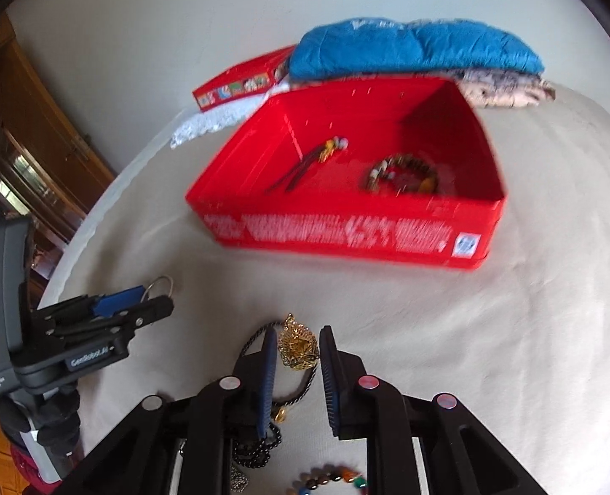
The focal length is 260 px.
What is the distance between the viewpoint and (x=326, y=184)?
26.6 centimetres

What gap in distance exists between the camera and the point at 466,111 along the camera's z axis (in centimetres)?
19.5

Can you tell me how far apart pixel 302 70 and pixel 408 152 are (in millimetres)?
278

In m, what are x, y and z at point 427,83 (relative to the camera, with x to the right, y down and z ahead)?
(0.151, -0.205, 0.246)

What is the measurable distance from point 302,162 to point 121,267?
0.957ft

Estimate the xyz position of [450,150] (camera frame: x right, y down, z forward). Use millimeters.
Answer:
(163, -112, 245)

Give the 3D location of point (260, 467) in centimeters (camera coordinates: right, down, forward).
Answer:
(-2.9, 14.2, 12.2)

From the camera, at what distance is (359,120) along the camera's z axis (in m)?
0.327

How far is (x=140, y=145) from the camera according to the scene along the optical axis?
1.035 metres

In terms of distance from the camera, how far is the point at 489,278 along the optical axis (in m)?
0.154

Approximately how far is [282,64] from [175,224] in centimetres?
45.0

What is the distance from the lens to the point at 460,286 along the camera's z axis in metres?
0.158

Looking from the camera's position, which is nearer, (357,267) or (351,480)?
(351,480)

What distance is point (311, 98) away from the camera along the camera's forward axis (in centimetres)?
31.8

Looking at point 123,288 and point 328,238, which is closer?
point 328,238

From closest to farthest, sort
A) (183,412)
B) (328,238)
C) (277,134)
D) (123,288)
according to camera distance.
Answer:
(183,412), (328,238), (123,288), (277,134)

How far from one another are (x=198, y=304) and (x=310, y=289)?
0.107 meters

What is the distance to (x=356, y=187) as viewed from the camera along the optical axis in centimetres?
24.9

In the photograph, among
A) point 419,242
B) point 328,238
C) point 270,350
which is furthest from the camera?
point 328,238

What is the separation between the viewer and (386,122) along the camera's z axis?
0.313m

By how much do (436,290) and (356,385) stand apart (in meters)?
0.119

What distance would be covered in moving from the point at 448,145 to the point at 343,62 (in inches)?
9.54

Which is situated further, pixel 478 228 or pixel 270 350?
pixel 478 228
